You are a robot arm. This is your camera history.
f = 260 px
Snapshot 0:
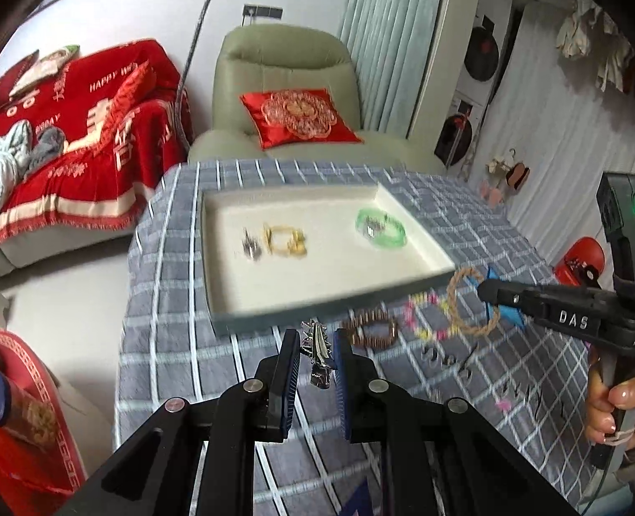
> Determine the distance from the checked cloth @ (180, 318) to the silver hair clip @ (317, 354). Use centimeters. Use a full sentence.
In the real scene, the checked cloth @ (180, 318) and the silver hair clip @ (317, 354) are separated by 16.3 centimetres, point to point.
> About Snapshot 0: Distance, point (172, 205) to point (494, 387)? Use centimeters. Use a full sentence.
Point (172, 205) and point (494, 387) sit about 48.2 centimetres from each other.
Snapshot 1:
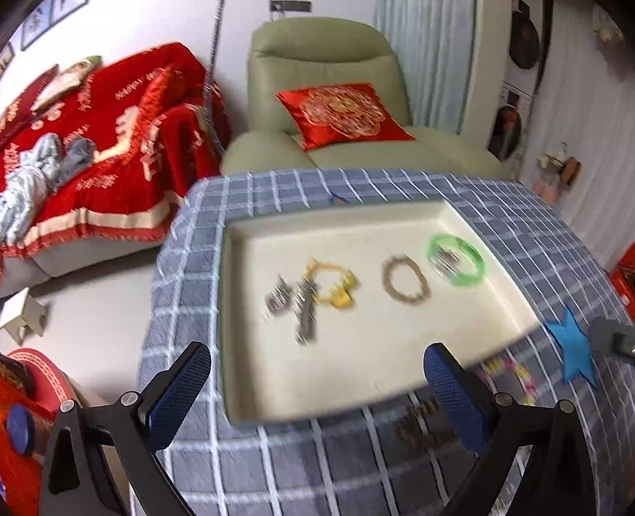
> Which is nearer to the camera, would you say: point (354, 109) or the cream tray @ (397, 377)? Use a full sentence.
When point (354, 109) and the cream tray @ (397, 377) are compared by distance to the camera, the closer is the cream tray @ (397, 377).
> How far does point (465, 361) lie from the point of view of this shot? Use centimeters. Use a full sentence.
From the viewpoint of this photo, point (465, 361) is 18.7 centimetres away.
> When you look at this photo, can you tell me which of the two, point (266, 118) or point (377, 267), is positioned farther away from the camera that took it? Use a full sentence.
Measured from the camera, the farther of point (266, 118) and point (377, 267) is point (266, 118).
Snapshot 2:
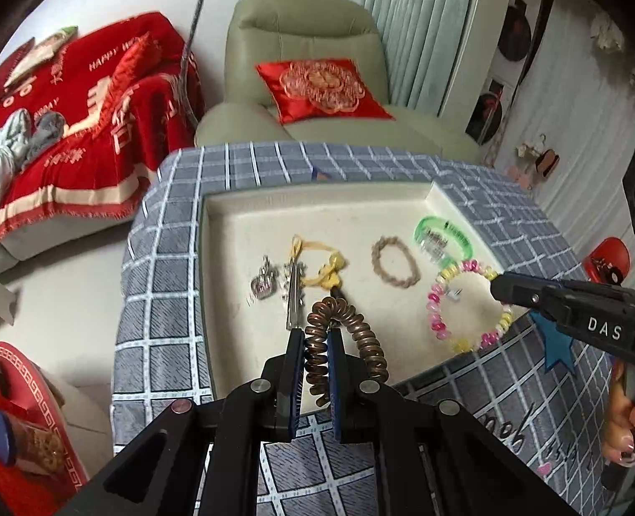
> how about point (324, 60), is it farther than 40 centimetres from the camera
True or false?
True.
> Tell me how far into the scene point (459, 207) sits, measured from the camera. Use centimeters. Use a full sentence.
Relative to the camera, point (459, 207) sits at a depth of 34.7 centimetres.
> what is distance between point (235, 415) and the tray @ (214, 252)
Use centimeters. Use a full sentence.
The 3D distance between point (235, 415) and the tray @ (214, 252) comes to 18.7 centimetres.
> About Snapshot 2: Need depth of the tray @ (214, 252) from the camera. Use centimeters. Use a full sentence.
The tray @ (214, 252) is at a depth of 22.5 centimetres.
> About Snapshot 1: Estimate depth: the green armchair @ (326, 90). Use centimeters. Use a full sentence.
The z-distance from the camera to the green armchair @ (326, 90) is 87.1 centimetres.
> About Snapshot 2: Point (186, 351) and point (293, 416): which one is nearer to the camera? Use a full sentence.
Between point (186, 351) and point (293, 416), the one closer to the camera is point (293, 416).
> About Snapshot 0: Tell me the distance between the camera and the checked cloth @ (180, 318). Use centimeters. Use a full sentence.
Judging by eye, the checked cloth @ (180, 318) is 21.7 centimetres from the camera.
